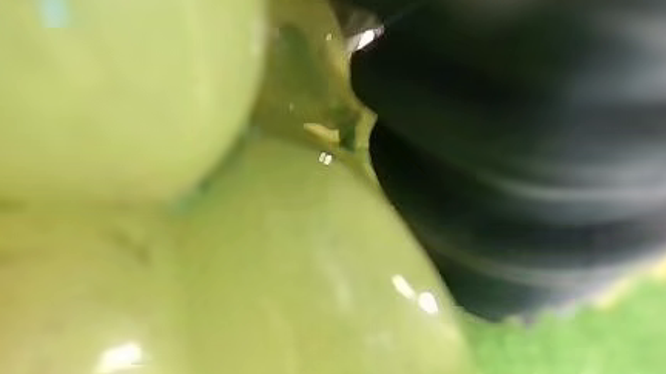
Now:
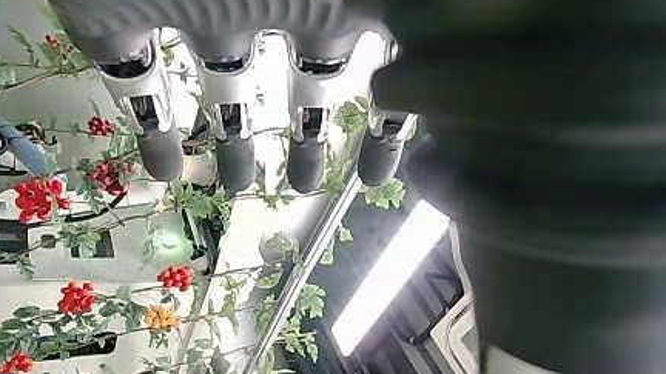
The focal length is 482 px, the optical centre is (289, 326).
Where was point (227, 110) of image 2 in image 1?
moved
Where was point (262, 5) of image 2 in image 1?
moved
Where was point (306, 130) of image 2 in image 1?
moved
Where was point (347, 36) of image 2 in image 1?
moved
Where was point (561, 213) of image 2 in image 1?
on the gripper
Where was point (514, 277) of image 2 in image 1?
on the gripper
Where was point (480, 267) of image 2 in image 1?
on the gripper
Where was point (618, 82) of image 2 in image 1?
on the gripper
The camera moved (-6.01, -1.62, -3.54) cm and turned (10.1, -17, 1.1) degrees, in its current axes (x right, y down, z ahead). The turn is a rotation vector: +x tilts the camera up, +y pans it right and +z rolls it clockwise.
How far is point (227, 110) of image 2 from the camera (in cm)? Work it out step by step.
Same point in image 1: it moved, so can't triangulate
Depth by eye: about 15.3 cm
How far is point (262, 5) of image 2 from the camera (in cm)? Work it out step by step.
Same point in image 1: it moved, so can't triangulate
Depth by eye: about 6.5 cm
